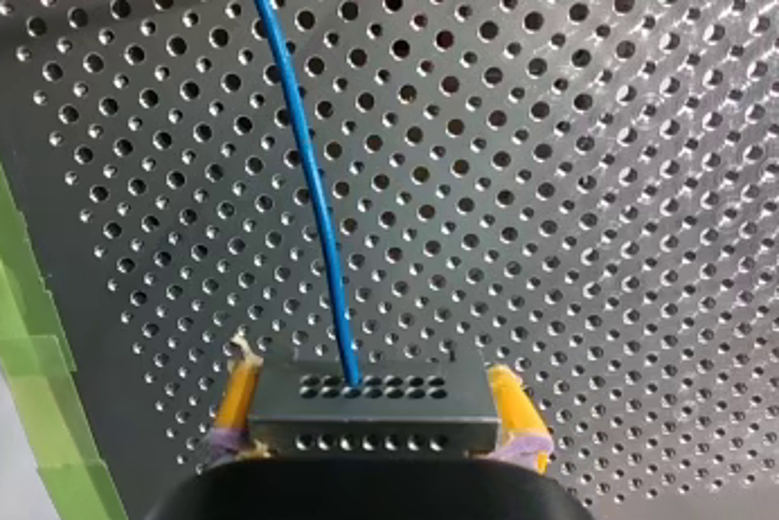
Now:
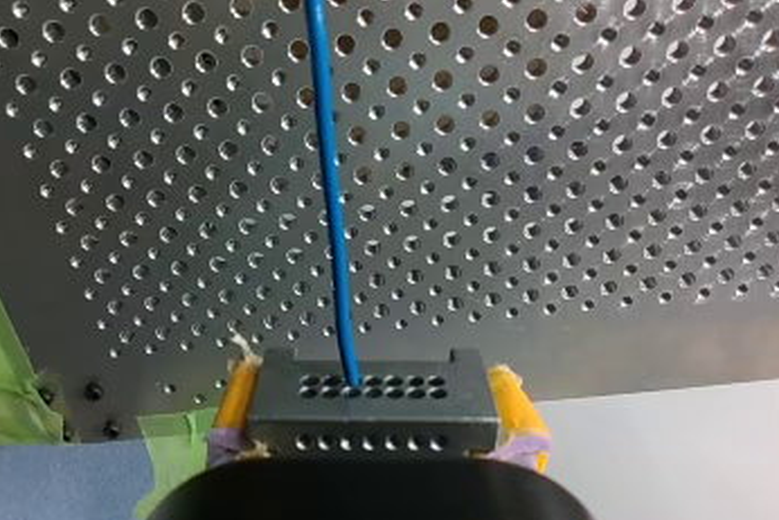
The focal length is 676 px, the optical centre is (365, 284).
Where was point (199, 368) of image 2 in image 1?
out of view
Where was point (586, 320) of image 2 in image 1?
[620, 510]
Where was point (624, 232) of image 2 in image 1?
[643, 441]
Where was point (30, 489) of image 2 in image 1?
out of view
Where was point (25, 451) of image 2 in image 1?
out of view
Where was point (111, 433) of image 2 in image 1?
out of view
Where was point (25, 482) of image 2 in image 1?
out of view
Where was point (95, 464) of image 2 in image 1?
out of view
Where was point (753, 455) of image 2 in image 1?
out of view
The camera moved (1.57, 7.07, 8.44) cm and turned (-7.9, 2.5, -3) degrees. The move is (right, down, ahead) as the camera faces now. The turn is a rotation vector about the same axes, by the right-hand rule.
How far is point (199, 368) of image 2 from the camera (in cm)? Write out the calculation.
Same point in image 1: out of view, so can't triangulate
Depth ~ 38.7 cm
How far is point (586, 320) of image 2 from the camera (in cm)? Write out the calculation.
Same point in image 1: (620, 510)
Lens distortion: small
Without the rotation = (620, 510) rotated by (7.9, -2.5, 3) degrees = (569, 419)
Parallax in y = 419 - 320 = 99 px
Pixels from centre = 419 - 284 = 135 px
Depth = (focal length * move down - pixels from centre * move ahead) / parallax = (676 * 7.07 - 135 * 8.44) / 99 = (4779.32 - 1139.4) / 99 = 3639.92 / 99 = 36.8 cm
